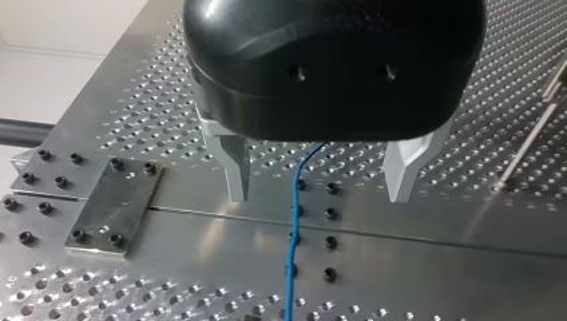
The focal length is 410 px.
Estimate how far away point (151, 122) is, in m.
0.429
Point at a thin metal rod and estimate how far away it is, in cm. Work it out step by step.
Pixel: (22, 134)
Edges: (24, 145), (26, 122)
Apparent size = sqrt((26 - 24)^2 + (145 - 122)^2) = 23 px
Physical size ≈ 2.7 cm
Depth = focal length * physical size / apparent size = 410 * 2.7 / 23 = 48.1 cm
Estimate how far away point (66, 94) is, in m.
1.497
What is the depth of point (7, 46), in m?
1.668
